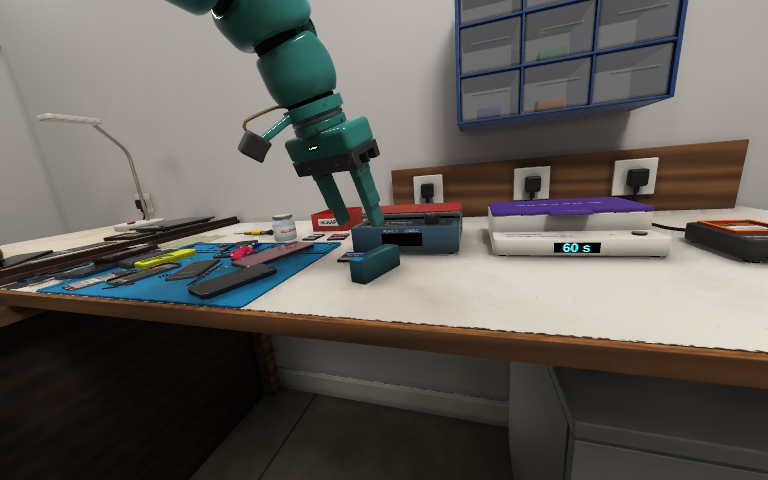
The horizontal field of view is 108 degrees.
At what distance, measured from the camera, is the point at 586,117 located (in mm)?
709

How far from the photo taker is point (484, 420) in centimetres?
100.8

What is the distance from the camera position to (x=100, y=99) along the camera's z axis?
1163 mm

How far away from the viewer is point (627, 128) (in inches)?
27.21

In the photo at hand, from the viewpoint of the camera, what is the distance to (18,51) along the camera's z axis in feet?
4.034

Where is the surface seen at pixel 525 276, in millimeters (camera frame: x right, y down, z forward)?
(189, 49, 375)

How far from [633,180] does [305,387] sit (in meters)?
1.340

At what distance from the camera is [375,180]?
91.1 centimetres

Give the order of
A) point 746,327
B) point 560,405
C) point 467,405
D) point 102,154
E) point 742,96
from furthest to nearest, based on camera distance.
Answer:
point 102,154, point 467,405, point 742,96, point 560,405, point 746,327

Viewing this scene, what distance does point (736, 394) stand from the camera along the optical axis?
333 millimetres

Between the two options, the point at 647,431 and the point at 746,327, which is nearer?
the point at 746,327

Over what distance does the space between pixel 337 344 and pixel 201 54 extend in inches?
45.94

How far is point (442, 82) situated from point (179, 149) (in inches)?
40.52

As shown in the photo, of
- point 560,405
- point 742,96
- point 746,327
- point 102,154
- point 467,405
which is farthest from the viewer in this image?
point 102,154

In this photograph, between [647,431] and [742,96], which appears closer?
[647,431]

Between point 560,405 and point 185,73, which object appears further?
point 185,73

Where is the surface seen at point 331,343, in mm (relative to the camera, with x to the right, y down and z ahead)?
(-213, 420, 1140)

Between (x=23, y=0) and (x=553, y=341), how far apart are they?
7.014ft

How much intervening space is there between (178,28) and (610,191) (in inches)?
56.86

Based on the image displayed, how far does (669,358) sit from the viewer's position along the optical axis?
0.711ft

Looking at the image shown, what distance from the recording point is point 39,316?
0.598m

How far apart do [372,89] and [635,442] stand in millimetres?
912

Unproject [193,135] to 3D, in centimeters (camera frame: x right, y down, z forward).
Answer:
(-72.9, -40.0, 107.4)
